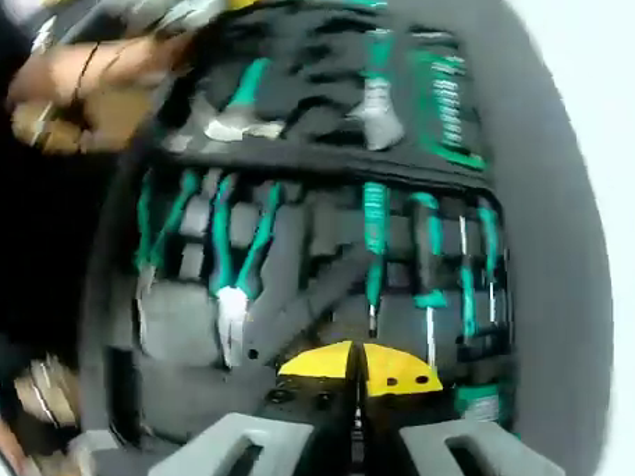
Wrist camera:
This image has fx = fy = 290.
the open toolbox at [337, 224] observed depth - 251 mm.
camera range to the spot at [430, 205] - 262 mm.
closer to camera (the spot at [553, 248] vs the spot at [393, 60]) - The spot at [553, 248].
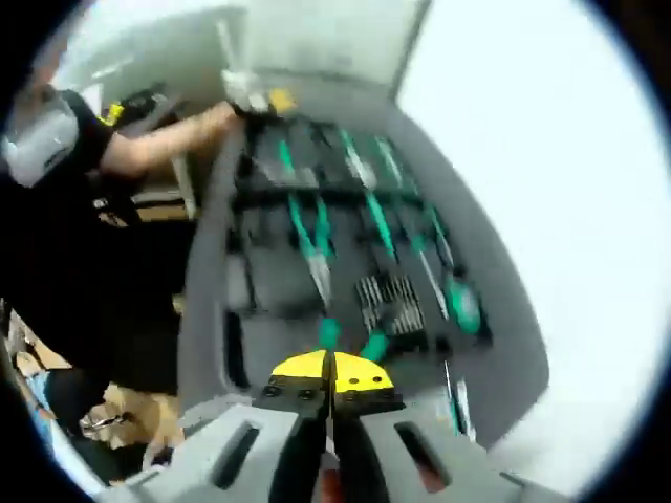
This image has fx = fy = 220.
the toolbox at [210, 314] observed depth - 218 mm.
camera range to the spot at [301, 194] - 345 mm.
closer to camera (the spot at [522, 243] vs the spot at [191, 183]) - The spot at [522, 243].
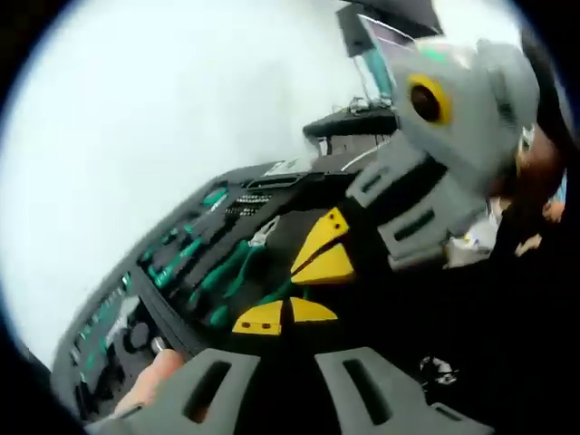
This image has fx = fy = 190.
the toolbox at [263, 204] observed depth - 283 mm.
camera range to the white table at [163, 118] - 485 mm.
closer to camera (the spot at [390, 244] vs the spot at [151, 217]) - The spot at [390, 244].
